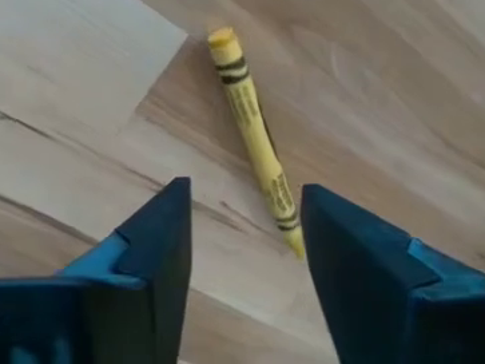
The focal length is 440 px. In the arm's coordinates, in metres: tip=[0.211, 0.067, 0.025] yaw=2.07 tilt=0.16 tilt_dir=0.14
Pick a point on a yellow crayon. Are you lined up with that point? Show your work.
Yellow crayon: pixel (227, 55)
Spot straight below the gripper: (255, 129)
Error right in the picture: about -0.009 m
Error up in the picture: about 0.024 m
Picture right, in the arm's axes = (cos(yaw), sin(yaw)) = (cos(2.07), sin(2.07)) = (-0.479, 0.878)
Picture up, in the arm's axes = (-sin(yaw), cos(yaw)) = (-0.878, -0.479)
Move = error right * picture right + error up * picture up = -0.009 * (-0.479, 0.878) + 0.024 * (-0.878, -0.479) = (-0.017, -0.019) m
New position = tip + move = (0.211, 0.067) + (-0.017, -0.019) = (0.194, 0.048) m
Distance to move = sqrt((-0.017)^2 + (-0.019)^2) = 0.025 m
Lined up (within 0.02 m)? 0.025 >= 0.02, so no
